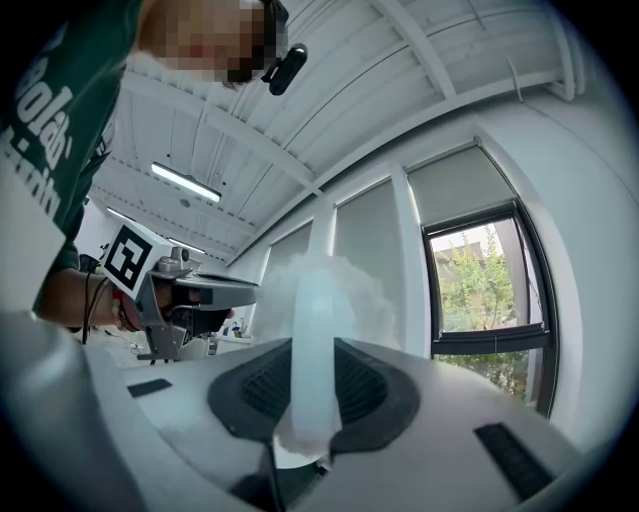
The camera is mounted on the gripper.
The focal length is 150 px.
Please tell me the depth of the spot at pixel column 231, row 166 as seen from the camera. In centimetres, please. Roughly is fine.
171 cm

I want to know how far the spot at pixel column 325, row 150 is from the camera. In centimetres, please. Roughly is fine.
149 cm

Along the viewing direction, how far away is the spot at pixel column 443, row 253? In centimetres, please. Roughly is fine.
94 cm

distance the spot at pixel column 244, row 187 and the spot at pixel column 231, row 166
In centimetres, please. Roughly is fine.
39 cm

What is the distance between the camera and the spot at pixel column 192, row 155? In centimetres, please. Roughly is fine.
148 cm

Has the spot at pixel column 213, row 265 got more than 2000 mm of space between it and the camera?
yep

